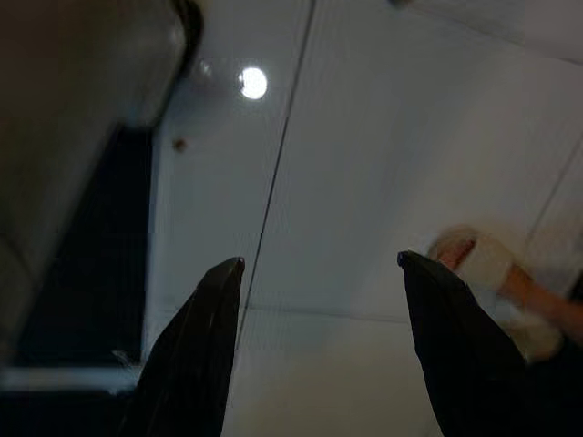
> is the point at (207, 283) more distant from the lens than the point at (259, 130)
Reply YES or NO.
NO
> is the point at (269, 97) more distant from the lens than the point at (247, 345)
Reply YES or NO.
NO
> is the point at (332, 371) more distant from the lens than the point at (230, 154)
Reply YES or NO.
YES
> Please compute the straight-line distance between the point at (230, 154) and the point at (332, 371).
about 51.0 cm
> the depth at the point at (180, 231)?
about 62.2 cm
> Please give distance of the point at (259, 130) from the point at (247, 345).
about 41.5 cm
